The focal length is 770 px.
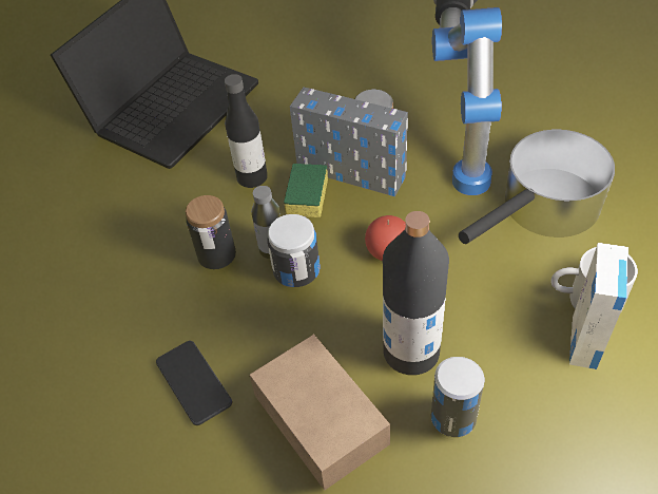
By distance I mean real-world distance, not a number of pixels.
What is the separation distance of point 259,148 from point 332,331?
1.243ft

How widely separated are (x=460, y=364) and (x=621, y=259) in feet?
0.866

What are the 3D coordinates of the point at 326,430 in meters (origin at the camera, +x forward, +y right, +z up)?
(1.057, -0.004, -0.253)

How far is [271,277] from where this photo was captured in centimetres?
131.5

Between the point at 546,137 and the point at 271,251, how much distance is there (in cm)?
53.5

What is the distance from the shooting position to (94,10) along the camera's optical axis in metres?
1.869

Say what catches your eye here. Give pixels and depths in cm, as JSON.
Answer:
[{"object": "bottle", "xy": [264, 216], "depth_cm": 125.9}, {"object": "pot", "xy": [554, 176], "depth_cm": 141.7}, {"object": "box", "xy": [599, 305], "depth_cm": 104.9}]

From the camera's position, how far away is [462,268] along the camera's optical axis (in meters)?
1.302

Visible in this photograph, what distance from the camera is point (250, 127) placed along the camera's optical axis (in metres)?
1.347

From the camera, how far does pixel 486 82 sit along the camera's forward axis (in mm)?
1254

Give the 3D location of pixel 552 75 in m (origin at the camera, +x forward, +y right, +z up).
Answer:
(1.603, 0.458, 0.352)

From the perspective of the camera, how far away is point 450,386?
102.6cm

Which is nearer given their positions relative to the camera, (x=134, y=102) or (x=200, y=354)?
(x=200, y=354)

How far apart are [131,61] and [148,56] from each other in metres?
0.047

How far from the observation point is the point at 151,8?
160.6cm

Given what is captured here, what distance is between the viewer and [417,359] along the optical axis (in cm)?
114.3
